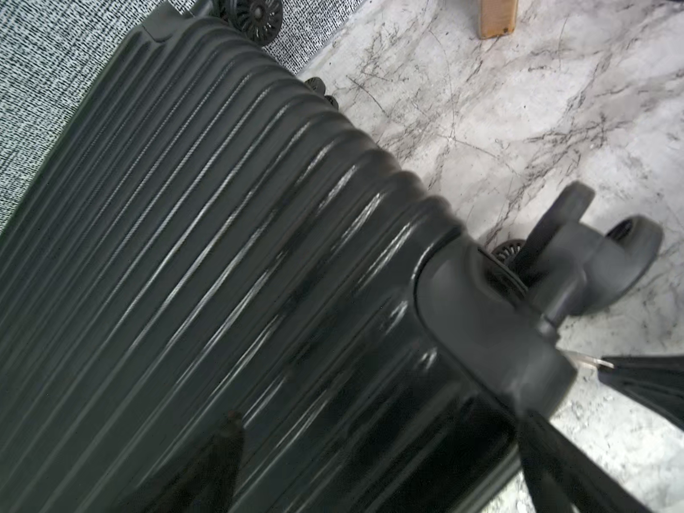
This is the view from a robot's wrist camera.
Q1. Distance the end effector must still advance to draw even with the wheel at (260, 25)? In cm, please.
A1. 25.6

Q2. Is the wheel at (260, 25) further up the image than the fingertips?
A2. yes

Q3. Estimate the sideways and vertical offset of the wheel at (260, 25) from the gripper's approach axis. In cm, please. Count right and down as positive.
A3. [-9.9, -14.8]

